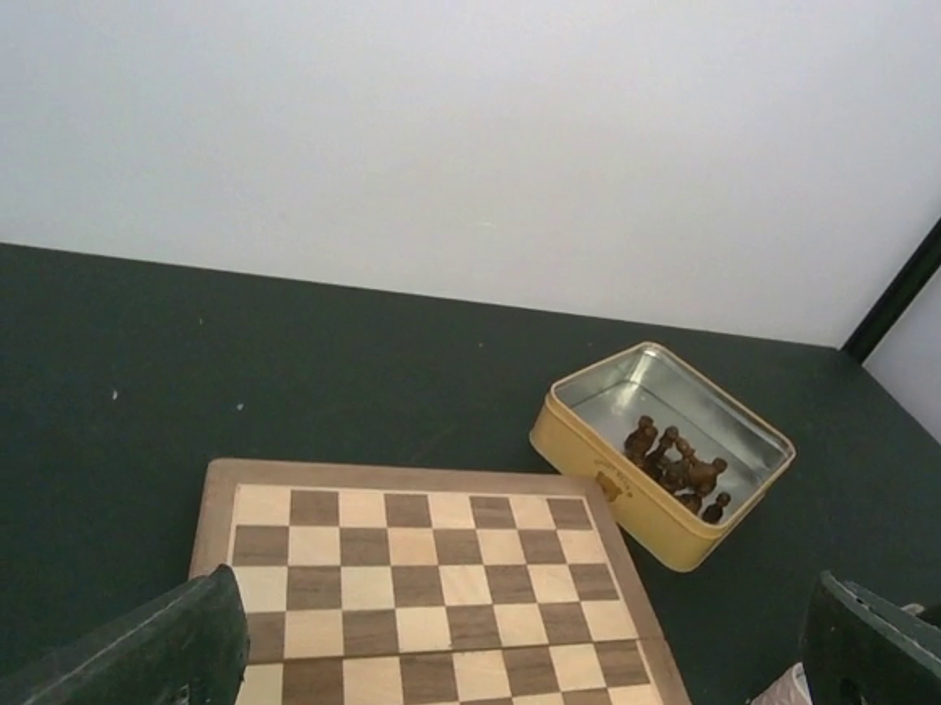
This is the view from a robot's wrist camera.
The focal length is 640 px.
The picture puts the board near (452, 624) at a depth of 37.9 centimeters.
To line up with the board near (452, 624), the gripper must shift left.
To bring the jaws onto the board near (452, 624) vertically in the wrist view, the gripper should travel 21.7 centimeters down.
